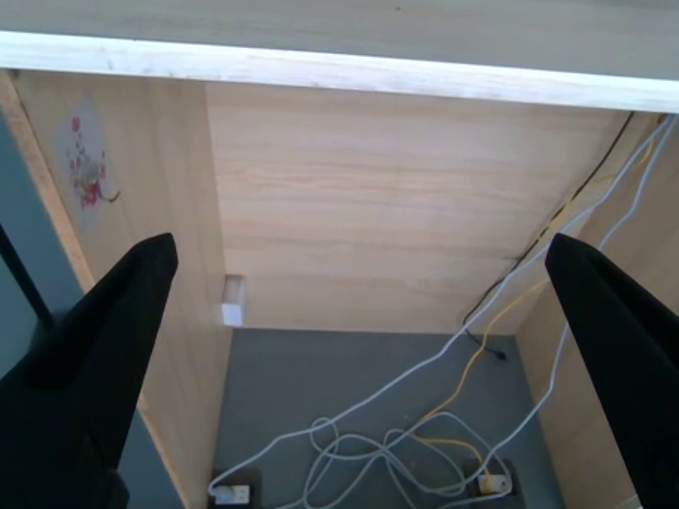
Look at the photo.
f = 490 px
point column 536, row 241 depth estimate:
1117 millimeters
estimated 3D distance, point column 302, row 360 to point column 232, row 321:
232 millimeters
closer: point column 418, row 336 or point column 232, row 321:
point column 232, row 321
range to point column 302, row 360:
1272 millimeters
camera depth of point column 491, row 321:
1325 millimeters
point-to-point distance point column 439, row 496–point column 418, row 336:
401 millimeters
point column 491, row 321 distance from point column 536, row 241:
297 millimeters
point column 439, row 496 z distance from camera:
1097 millimeters
